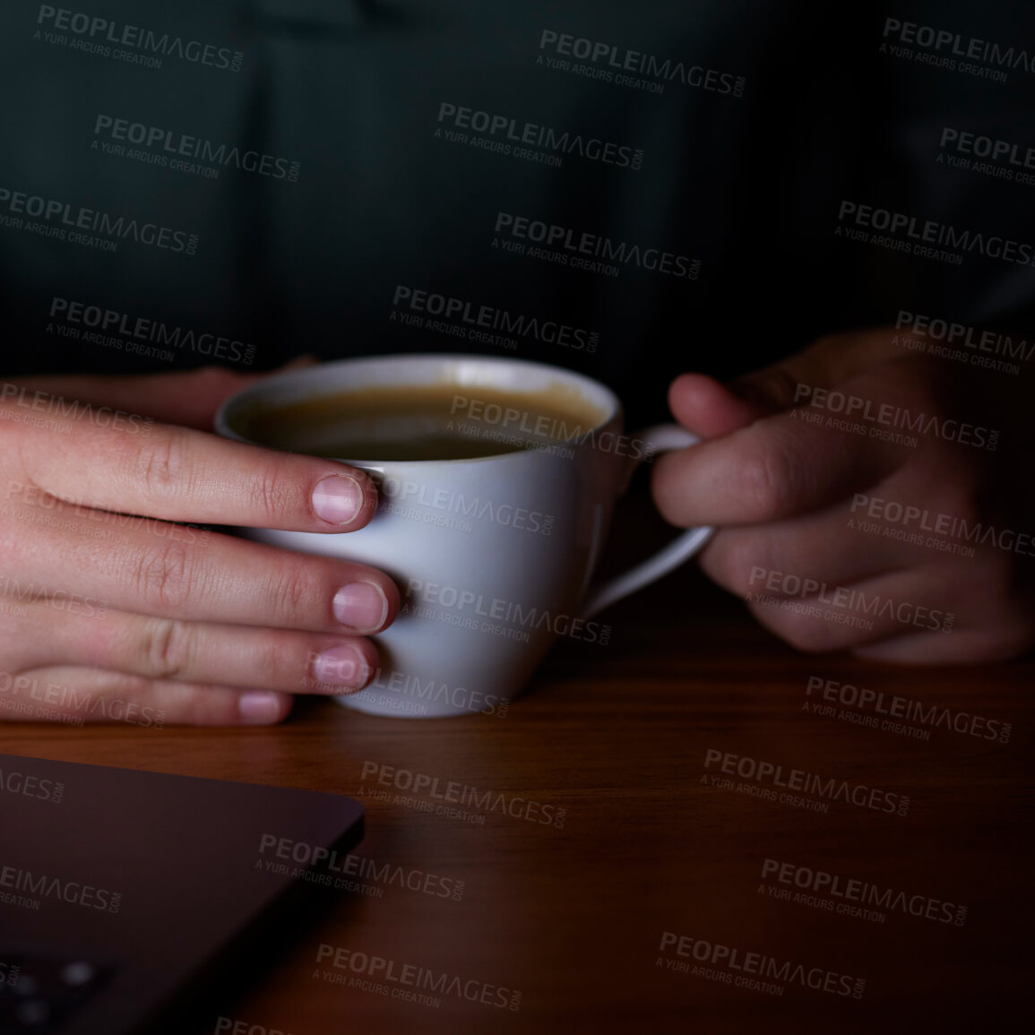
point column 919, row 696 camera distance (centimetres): 35.0
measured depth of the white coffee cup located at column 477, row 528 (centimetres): 31.3
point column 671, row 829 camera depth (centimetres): 29.8
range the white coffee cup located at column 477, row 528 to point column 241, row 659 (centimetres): 6.4
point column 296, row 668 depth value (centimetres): 32.9
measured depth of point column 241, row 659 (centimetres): 33.2
